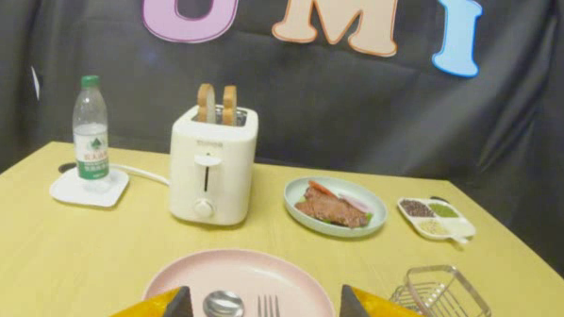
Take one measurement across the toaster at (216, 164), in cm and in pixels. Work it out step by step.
Actual size ≈ 11.6 cm
Edges: (170, 159), (252, 168)
Size in pixels = √((252 − 170)² + (168 − 159)²) = 82 px
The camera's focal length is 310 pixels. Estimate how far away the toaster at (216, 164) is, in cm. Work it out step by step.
Distance from the camera = focal length × actual size / size in pixels = 310 × 11.6 / 82 = 43.9 cm
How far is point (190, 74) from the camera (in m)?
0.772
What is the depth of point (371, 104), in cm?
85.1
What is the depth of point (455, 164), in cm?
91.6
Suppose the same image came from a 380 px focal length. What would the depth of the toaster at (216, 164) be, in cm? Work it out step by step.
Distance from the camera = focal length × actual size / size in pixels = 380 × 11.6 / 82 = 53.8 cm
